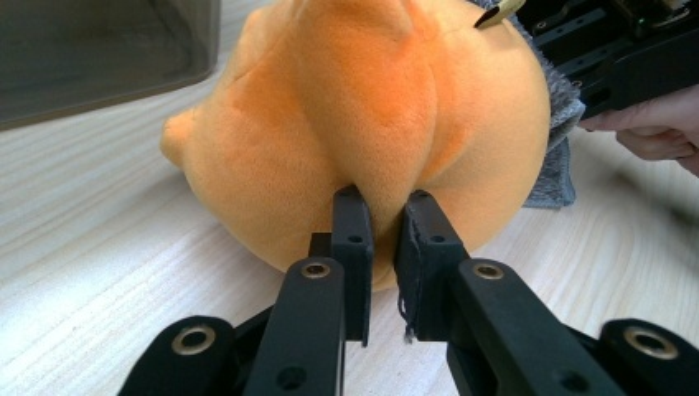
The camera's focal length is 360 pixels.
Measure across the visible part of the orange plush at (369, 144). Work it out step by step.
Actual span ~ 15.8 cm
Opposite edges: (162, 144), (544, 144)
Apparent span = 544 - 162 = 382 px
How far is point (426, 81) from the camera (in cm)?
9.5
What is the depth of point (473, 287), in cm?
6.6
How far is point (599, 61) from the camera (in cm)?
16.8
